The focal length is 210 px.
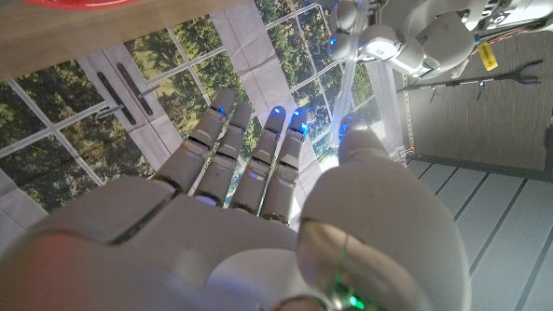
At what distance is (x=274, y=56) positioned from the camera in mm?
685

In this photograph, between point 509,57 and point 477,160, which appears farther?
point 477,160

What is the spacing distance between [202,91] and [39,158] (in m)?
0.384

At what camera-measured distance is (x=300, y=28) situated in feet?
2.379

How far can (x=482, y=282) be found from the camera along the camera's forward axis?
46.13 inches

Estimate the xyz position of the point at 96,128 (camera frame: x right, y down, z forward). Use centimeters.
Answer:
(-42.7, -5.8, 48.6)

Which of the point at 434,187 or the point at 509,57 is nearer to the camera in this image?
the point at 509,57

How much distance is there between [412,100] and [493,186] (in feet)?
2.988

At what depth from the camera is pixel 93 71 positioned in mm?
469

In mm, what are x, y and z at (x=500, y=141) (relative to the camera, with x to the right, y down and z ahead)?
(1751, -96, 1674)

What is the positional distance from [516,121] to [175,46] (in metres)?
2.218

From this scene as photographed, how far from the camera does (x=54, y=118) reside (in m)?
0.449

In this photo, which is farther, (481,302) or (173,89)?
(481,302)

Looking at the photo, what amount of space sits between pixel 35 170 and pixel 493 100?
2.444m

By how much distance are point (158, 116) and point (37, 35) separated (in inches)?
9.68

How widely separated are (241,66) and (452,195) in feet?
6.269

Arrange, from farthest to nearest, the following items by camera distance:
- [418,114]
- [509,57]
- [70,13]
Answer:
[418,114]
[509,57]
[70,13]

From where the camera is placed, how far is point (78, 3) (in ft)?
0.649

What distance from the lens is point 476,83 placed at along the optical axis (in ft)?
5.272

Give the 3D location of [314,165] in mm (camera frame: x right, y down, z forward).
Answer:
(148, 36, 815)

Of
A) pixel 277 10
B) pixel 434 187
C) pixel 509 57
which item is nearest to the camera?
pixel 277 10

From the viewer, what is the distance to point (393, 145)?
1030mm

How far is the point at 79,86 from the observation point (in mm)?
461
